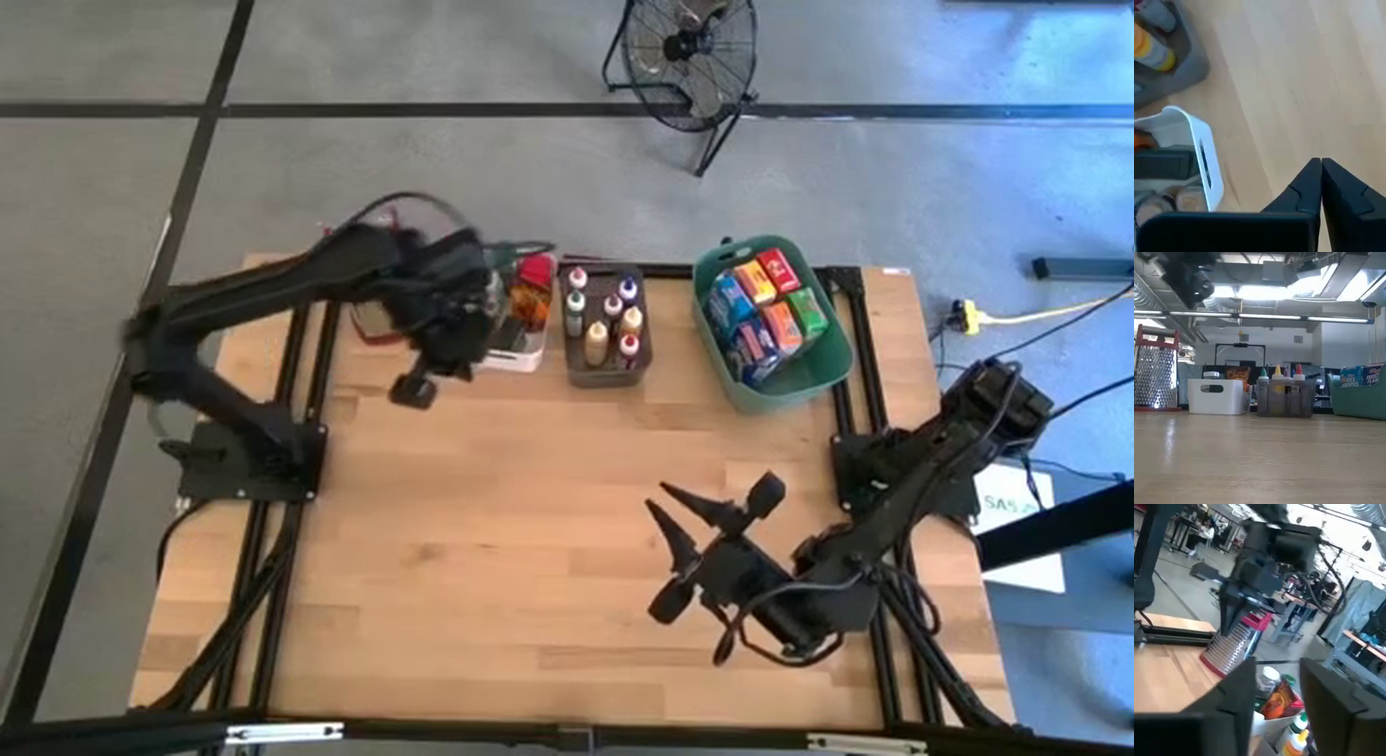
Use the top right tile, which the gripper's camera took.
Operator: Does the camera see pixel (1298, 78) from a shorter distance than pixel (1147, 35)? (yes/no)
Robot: no
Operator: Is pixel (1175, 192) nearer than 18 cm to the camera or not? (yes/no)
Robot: no
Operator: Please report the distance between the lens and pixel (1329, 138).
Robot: 31.0 cm
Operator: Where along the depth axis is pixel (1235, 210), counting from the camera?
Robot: 32.3 cm
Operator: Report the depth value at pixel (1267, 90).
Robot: 32.3 cm
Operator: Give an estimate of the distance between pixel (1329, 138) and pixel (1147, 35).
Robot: 25.2 cm
